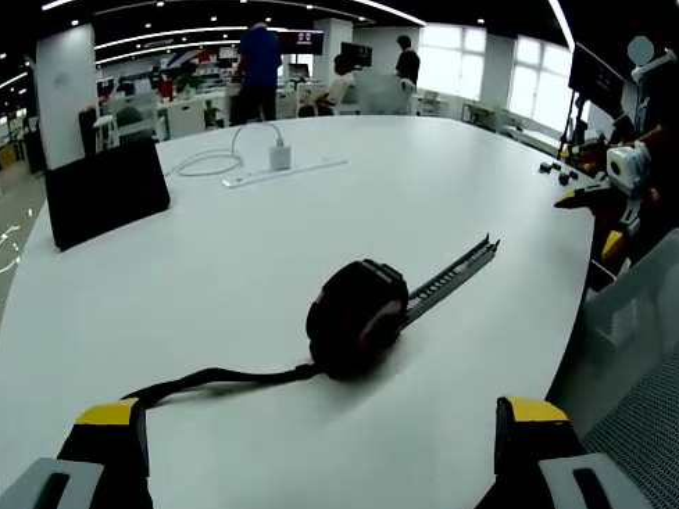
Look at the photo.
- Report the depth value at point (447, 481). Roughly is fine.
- 16 cm
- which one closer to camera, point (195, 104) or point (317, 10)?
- point (195, 104)
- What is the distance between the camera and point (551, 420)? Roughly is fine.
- 7 cm
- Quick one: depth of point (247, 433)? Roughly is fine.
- 18 cm
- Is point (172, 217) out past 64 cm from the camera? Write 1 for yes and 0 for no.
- 0
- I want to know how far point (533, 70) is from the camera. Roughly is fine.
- 364 cm
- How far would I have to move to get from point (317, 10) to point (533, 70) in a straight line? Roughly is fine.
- 448 cm
